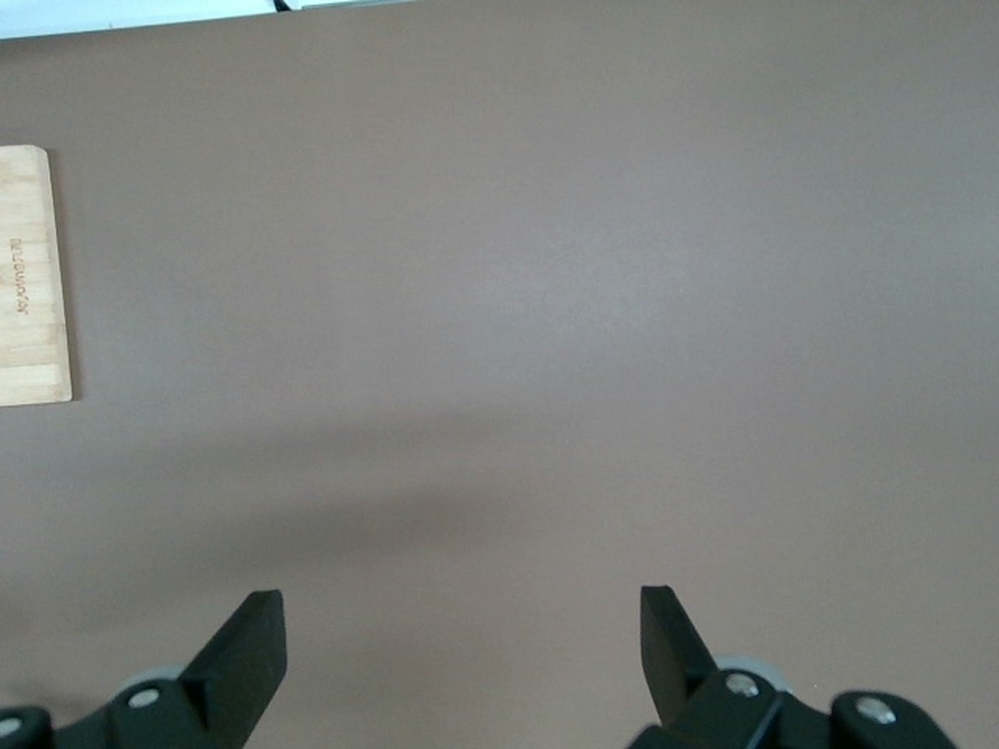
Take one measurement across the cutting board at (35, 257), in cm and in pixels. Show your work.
Actual size: about 23.9 cm
Edges: (35, 147), (35, 403)
Apparent size = 403 - 147 = 256 px
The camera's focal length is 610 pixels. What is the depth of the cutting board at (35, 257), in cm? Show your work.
Distance = focal length * actual size / apparent size = 610 * 23.9 / 256 = 56.9 cm
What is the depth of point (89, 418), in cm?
57.8
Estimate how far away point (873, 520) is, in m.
0.583
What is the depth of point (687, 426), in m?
0.579
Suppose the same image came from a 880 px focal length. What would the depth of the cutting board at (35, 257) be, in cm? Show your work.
Distance = focal length * actual size / apparent size = 880 * 23.9 / 256 = 82.2 cm
